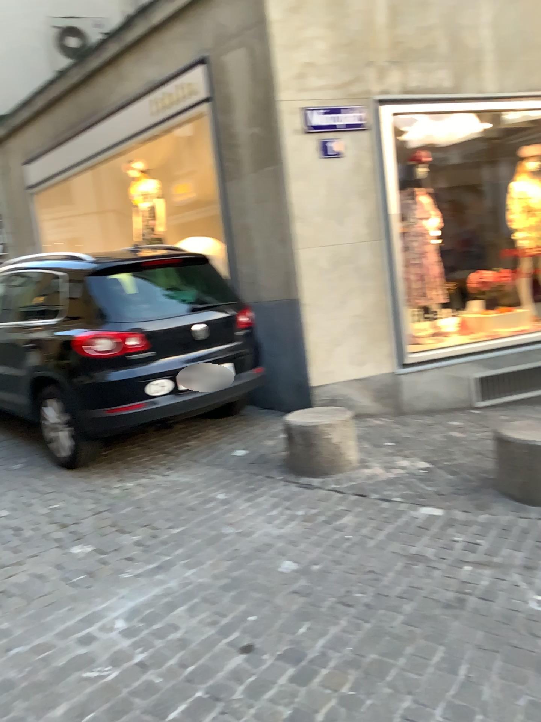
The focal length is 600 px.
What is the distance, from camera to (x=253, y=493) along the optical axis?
12.8 ft

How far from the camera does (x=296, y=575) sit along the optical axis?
2863 millimetres

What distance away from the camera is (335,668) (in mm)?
2184

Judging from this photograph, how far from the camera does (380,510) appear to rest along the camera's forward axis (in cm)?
355

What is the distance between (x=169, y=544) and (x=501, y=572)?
1.68m

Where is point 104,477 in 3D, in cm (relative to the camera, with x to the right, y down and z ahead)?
(-121, 90, 439)

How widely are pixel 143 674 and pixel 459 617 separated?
127 cm

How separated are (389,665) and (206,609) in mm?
827

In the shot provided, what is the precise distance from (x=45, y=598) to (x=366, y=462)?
2.39 metres

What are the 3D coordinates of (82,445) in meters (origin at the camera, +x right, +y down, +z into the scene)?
(-1.45, 0.72, 4.64)

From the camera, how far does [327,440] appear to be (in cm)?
410

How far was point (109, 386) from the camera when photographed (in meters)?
4.38

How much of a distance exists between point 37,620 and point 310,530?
1453 millimetres

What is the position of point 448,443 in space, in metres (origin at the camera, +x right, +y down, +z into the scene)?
(1.39, 0.70, 4.67)

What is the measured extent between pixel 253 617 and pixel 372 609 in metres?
0.50

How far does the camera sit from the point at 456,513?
344 centimetres

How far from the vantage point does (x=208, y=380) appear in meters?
4.68

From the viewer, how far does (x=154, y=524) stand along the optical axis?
3.49 m
